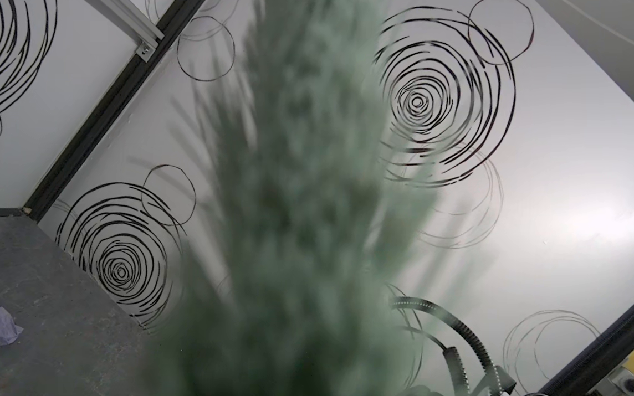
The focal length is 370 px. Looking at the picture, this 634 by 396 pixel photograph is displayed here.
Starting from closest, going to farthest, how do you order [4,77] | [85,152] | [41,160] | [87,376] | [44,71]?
[87,376]
[4,77]
[44,71]
[41,160]
[85,152]

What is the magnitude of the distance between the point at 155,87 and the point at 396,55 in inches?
18.85

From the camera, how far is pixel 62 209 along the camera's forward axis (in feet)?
2.556

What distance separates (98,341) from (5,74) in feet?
1.331

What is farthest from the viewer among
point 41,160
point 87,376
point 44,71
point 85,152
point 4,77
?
point 85,152

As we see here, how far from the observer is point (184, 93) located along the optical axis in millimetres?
768

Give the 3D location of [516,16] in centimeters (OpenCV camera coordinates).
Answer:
(36.2, -30.2, 74.9)

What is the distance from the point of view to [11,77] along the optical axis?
564mm

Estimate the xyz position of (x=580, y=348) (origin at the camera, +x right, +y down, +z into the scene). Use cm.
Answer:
(52.0, 28.2, 72.8)

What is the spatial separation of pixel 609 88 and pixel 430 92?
31.5cm

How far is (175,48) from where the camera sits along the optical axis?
76.9 cm

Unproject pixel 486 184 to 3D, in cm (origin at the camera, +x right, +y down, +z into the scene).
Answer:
(32.6, -1.7, 74.5)

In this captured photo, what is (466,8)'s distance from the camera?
75.4cm

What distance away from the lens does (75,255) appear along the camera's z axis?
2.544ft

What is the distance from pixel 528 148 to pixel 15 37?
85.7 centimetres

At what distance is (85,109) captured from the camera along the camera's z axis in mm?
730

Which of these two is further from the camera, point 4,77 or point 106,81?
point 106,81

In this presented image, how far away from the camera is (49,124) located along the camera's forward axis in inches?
26.57

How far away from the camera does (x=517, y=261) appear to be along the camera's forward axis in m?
0.738

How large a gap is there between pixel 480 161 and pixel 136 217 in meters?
0.705

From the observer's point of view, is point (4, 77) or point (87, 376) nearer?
point (87, 376)

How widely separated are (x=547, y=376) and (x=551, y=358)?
3.7 cm

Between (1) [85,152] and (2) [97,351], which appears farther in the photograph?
(1) [85,152]
